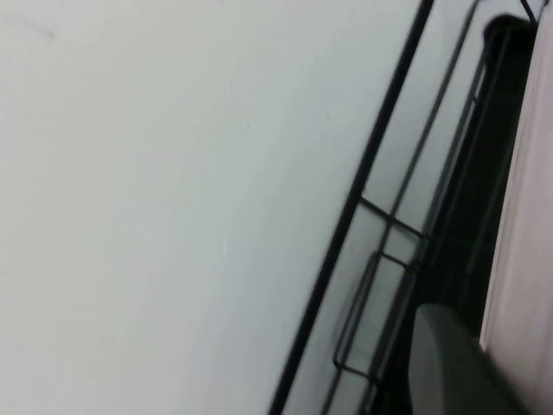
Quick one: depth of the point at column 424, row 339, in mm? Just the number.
100
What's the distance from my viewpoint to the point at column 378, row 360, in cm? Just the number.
36.6
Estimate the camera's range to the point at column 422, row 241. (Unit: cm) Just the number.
38.9
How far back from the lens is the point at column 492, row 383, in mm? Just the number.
80
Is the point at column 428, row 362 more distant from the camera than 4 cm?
Yes
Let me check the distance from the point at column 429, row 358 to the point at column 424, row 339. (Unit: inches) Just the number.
0.3
